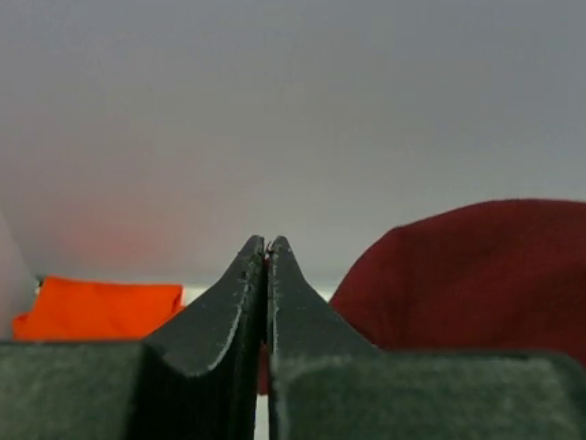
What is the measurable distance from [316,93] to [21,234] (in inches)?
18.65

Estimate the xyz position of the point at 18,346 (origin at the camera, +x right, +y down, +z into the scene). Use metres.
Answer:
(-0.017, 0.008, 0.034)

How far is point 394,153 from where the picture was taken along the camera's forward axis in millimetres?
657

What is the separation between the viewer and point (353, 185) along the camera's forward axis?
2.272ft

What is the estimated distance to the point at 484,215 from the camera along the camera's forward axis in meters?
0.237

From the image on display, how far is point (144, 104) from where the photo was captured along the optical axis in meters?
0.610

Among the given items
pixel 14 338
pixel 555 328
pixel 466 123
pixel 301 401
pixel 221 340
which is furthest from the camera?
pixel 14 338

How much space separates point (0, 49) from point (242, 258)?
565 millimetres

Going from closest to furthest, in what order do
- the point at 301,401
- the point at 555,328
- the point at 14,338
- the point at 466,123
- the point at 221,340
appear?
the point at 301,401, the point at 221,340, the point at 555,328, the point at 466,123, the point at 14,338

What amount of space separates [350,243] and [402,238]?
1.776 feet

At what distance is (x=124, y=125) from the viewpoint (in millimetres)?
629

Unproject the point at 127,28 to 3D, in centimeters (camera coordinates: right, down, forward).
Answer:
(-17.4, -20.2, 54.6)

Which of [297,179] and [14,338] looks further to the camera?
[14,338]

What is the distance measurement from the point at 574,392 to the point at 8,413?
0.111 ft

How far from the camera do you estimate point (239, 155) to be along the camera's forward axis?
65.9 cm

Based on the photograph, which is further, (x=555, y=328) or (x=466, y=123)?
(x=466, y=123)

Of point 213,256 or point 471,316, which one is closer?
point 471,316

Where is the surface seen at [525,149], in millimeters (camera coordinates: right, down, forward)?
(288, -88, 653)

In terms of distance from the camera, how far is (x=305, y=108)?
612mm

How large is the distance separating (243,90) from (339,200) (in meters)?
0.202

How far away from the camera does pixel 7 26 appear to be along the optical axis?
1.788 feet

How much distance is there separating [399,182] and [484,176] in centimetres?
10.9

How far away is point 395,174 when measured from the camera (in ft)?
2.229
